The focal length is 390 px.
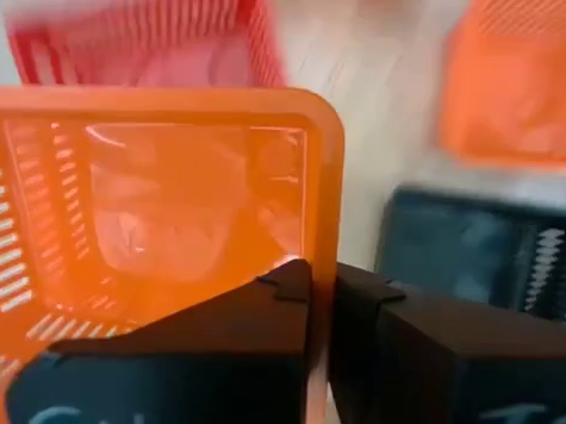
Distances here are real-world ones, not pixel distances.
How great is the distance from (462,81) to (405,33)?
6.3cm

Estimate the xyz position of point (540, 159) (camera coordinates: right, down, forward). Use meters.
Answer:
(0.198, -0.041, 0.301)

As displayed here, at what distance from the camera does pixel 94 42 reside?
0.890 ft

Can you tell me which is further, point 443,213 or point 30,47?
point 443,213

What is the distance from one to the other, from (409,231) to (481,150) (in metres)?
0.088

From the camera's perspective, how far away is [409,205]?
1.124 ft

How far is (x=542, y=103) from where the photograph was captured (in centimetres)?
33.5

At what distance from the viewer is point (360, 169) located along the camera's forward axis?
0.335 metres

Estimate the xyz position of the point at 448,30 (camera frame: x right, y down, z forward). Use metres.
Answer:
(0.144, -0.159, 0.340)

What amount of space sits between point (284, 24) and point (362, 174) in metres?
0.141

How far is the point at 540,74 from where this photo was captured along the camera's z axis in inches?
13.02

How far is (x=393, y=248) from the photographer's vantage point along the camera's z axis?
1.125ft

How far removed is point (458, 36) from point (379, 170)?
120mm

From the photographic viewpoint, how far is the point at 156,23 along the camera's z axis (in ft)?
0.890

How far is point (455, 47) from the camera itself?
1.089 feet

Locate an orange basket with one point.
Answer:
(126, 225)

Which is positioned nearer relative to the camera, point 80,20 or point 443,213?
point 80,20
